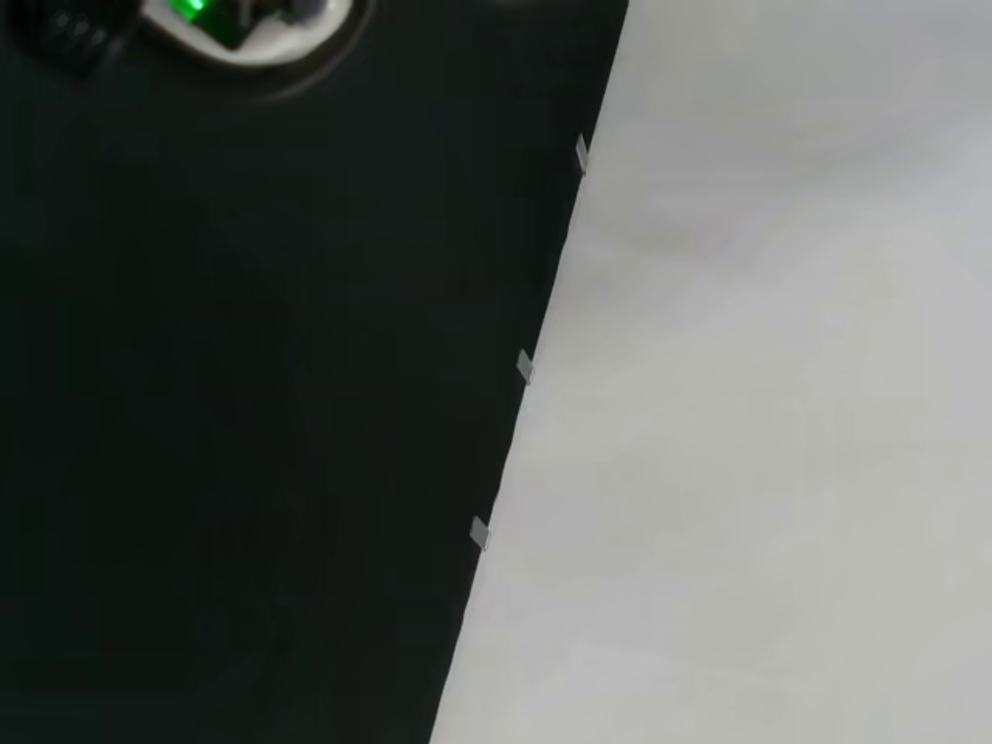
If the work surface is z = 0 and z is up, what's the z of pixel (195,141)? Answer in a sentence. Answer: Its height is 0 millimeters.
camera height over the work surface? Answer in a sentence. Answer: It's 304 millimeters up.
